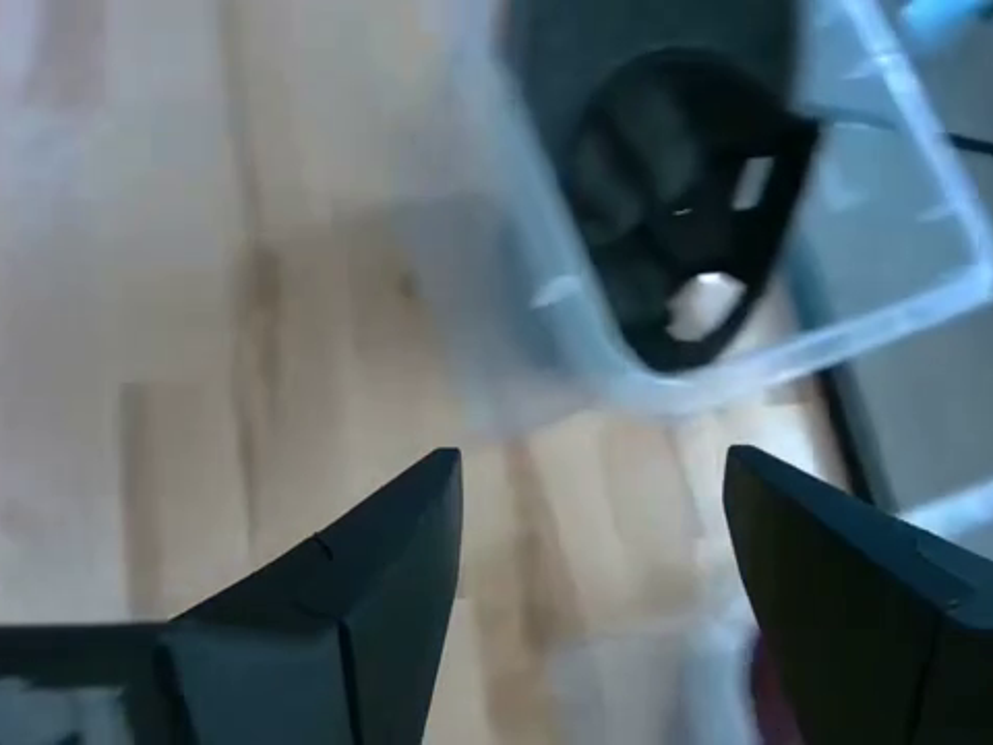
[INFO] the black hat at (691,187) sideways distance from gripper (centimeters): 6 to the right
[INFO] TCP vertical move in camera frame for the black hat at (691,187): up
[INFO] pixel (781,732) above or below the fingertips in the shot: below
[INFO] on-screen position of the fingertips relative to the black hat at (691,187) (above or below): below
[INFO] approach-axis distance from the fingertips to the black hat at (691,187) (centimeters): 25
